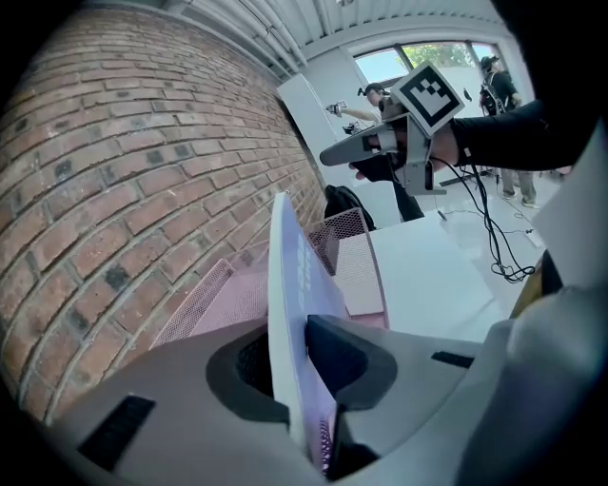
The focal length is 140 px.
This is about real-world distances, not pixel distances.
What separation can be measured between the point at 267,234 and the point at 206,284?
0.945 ft

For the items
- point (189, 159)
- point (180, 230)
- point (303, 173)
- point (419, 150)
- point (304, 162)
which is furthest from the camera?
point (304, 162)

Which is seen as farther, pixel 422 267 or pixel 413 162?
pixel 422 267

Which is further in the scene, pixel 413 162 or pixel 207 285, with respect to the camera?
pixel 207 285

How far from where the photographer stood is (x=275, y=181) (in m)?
0.656

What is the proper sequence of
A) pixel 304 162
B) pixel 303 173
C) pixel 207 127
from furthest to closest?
pixel 304 162
pixel 303 173
pixel 207 127

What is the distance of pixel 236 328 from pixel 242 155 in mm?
594

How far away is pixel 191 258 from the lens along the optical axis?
0.264 metres

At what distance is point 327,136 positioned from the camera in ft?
3.574

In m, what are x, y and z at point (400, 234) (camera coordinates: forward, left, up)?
(0.515, -0.385, 0.034)

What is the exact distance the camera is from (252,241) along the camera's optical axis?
0.443m

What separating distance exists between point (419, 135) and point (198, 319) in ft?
1.456

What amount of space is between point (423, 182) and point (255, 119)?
87.1 centimetres

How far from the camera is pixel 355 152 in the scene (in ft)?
0.524

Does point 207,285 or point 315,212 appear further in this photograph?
point 315,212

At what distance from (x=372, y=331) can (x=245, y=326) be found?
3.07 inches

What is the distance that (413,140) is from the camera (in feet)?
0.367

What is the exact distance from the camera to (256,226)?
47.3 cm

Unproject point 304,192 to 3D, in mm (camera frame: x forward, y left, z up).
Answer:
(972, -7, 353)

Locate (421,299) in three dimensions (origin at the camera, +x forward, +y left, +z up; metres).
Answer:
(0.294, -0.298, -0.143)

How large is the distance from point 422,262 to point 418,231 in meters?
0.172

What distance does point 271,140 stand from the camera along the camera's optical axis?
0.727 metres

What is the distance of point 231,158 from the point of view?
42.8cm
